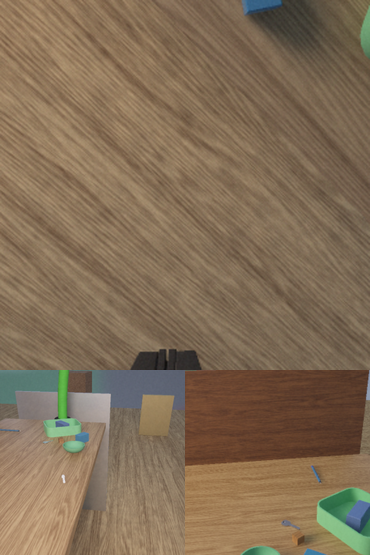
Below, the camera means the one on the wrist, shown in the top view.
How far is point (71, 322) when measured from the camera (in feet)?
4.444

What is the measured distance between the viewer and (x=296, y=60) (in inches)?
16.53

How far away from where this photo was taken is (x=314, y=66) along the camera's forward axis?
420mm

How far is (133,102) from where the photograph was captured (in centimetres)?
118.0

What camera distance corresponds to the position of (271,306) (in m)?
1.313

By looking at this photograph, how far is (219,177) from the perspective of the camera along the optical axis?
4.003ft

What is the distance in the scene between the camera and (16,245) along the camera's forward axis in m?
1.298

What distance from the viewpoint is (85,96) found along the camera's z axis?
46.50 inches

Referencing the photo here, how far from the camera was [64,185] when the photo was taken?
1.246m

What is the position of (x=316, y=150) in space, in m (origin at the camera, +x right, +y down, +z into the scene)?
(0.121, -0.031, 0.440)

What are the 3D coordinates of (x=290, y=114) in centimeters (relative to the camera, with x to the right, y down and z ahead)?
(9.5, -6.3, 43.3)
